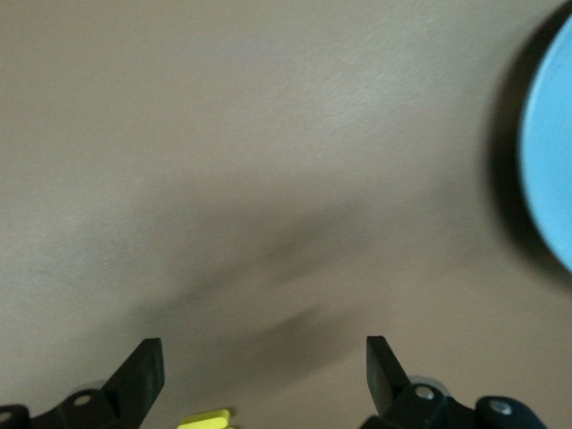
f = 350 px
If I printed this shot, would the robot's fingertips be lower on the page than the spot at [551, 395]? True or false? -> false
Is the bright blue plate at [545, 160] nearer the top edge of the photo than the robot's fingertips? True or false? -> true
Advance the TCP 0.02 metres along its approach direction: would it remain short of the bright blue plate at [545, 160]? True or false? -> true
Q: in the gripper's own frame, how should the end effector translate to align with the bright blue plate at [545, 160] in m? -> 0.159 right and 0.087 up
